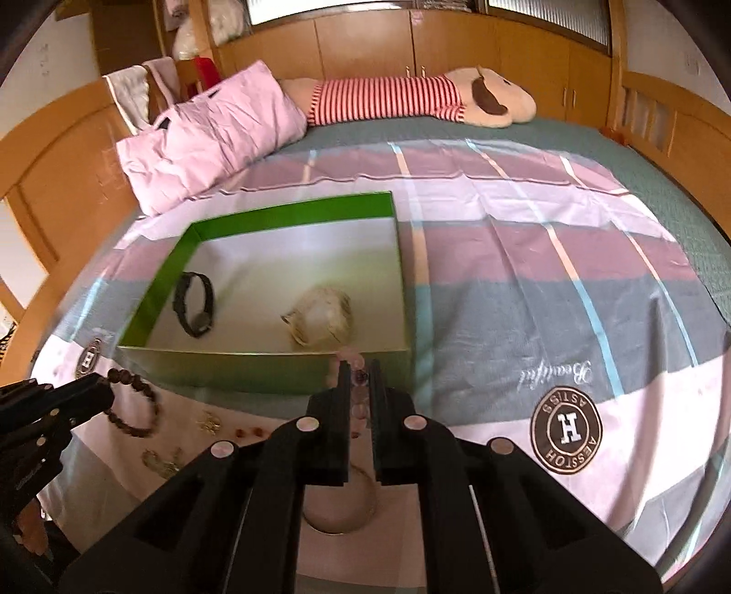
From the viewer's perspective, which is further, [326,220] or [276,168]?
[276,168]

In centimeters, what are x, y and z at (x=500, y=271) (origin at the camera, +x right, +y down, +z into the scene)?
(16.2, -3.1, 29.9)

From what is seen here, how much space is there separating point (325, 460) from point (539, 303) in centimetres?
28.5

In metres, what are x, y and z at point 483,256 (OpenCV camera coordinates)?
(0.149, -0.051, 0.318)

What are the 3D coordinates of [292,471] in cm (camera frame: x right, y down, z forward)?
(-1.7, 4.2, 5.8)

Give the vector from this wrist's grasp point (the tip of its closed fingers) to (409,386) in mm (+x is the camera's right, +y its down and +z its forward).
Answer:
(39, 37, 96)

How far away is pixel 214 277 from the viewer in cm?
35.4

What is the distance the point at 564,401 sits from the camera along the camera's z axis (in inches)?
7.48

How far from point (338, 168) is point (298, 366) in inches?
18.95

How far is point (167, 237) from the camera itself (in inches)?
18.52

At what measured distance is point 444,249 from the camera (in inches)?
13.21

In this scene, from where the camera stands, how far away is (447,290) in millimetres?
291

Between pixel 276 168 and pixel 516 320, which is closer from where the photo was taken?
pixel 516 320

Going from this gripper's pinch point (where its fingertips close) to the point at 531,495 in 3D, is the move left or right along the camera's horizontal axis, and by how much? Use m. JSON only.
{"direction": "right", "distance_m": 0.042}

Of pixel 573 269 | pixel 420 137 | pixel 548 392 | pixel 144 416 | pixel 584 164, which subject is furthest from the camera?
pixel 420 137

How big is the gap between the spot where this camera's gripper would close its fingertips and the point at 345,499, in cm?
12.0

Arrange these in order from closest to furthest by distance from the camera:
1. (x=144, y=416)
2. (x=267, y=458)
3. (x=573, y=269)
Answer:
(x=267, y=458) < (x=144, y=416) < (x=573, y=269)

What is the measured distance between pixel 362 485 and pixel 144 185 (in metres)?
0.770

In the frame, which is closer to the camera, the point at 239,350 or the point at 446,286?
the point at 239,350

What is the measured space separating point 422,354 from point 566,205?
1.325ft

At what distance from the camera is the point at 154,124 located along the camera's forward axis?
1.784 feet

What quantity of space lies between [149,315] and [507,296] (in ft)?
1.299

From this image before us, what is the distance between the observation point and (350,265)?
0.334 m

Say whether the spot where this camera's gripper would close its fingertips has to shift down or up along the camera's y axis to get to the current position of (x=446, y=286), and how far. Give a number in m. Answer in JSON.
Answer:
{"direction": "up", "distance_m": 0.049}

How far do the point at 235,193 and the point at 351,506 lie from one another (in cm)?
60.2

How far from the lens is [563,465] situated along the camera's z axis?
153 mm

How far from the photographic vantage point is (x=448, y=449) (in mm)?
64
